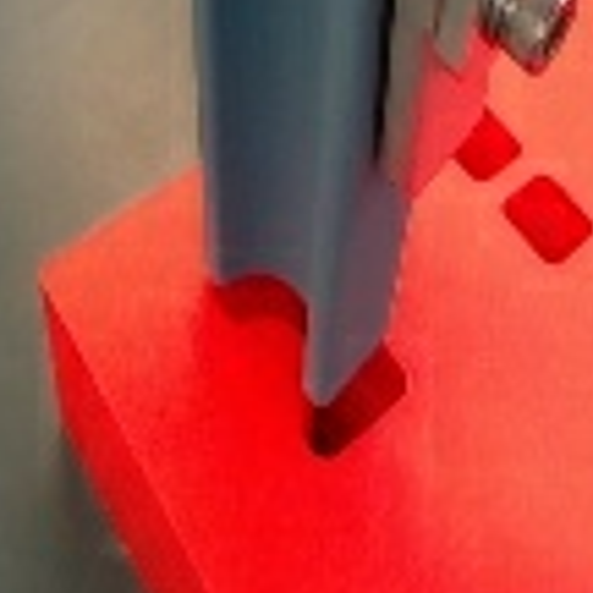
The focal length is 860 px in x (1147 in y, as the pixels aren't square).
(1) Let me check the distance from the point at [68, 365] to the point at [46, 551]. (Unit: cm) Answer in JSON.
Solution: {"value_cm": 4.0}
(2) Tell me how far into the scene the point at [79, 447] sits, measured from the camera. (Unit: cm) Answer in JSON.
Solution: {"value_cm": 22.7}
(3) Let me know the depth of the point at [359, 46]. (Unit: cm) Answer in JSON.
Solution: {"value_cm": 11.9}
(4) Could you work out the distance between the point at [79, 447] and the point at [90, 310], in cm? Answer in JSON.
Solution: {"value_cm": 4.6}
(5) How far into the scene is the point at [68, 365], counting from the camera, in cm? Answer in JSON.
Solution: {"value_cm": 20.3}
(6) What's the range from the camera to the point at [90, 310], in cm? Answer in JSON.
Solution: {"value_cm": 19.1}
